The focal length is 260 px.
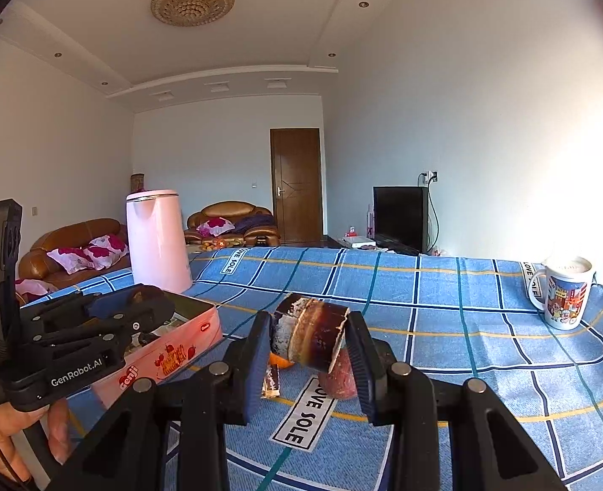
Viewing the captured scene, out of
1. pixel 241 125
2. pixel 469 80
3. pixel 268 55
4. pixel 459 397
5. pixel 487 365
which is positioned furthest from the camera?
pixel 241 125

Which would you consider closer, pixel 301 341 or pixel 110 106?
pixel 301 341

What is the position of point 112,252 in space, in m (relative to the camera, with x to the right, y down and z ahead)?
(-2.101, 0.068, 2.323)

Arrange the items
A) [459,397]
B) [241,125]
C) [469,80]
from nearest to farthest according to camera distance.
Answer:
1. [459,397]
2. [469,80]
3. [241,125]

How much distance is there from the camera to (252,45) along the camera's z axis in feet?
8.303

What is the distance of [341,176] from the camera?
3.696 metres

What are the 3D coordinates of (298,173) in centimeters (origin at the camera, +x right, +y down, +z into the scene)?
(-4.8, -130.1, 457.8)

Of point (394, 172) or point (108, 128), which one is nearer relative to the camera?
point (394, 172)

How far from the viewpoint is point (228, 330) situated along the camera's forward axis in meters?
0.350

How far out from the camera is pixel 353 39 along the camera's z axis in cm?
239.3

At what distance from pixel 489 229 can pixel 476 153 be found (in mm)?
438

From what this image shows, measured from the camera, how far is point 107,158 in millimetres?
3089

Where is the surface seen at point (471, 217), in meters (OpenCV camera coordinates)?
(0.997, -0.169, 1.288)

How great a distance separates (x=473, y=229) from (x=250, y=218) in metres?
3.108

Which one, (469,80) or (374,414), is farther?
(469,80)

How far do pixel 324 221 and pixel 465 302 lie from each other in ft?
14.757

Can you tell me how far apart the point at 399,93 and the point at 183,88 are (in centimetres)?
334.7

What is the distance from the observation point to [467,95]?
110.4 centimetres

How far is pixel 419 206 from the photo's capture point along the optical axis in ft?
5.131

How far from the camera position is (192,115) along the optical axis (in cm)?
395.8

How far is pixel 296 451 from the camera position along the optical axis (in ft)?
0.506

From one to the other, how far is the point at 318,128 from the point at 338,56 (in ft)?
5.486

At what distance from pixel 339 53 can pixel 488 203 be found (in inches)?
114.46
